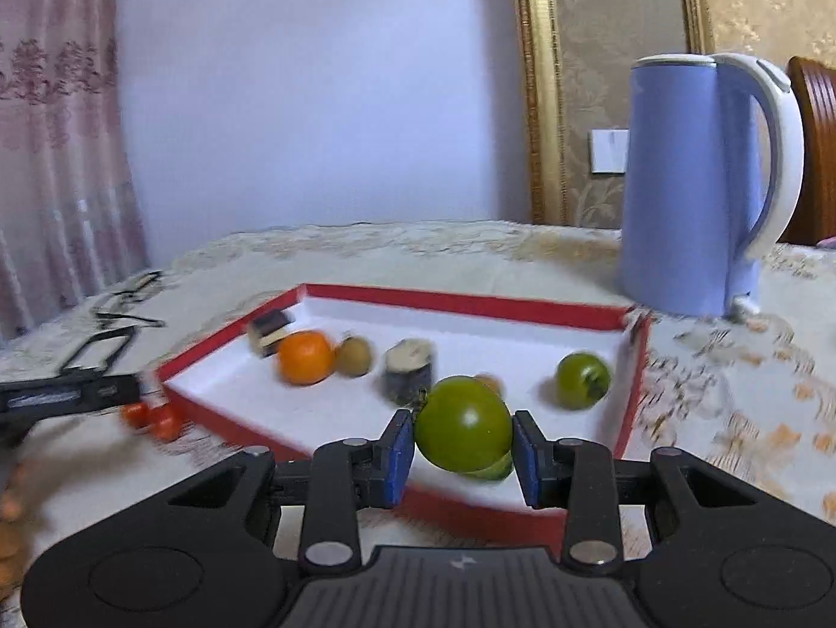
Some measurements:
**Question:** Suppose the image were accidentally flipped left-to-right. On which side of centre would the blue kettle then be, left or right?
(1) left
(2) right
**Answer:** (1) left

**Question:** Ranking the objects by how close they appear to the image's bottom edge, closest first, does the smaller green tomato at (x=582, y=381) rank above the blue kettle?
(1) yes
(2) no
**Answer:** (1) yes

